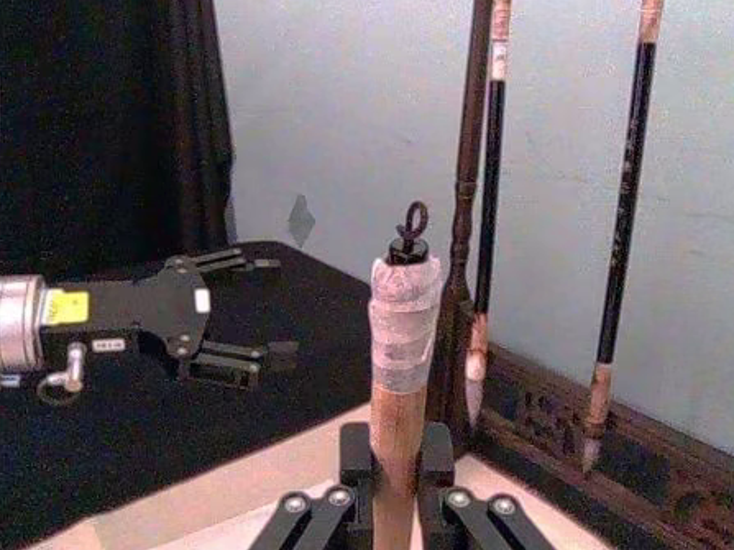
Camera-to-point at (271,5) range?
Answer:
827mm
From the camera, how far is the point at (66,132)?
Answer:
914mm
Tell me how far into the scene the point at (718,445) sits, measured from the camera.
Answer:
488mm
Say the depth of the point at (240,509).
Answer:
426mm
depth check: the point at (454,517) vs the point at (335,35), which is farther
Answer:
the point at (335,35)
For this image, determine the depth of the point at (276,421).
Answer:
515mm
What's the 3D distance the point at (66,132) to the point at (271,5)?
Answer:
352mm
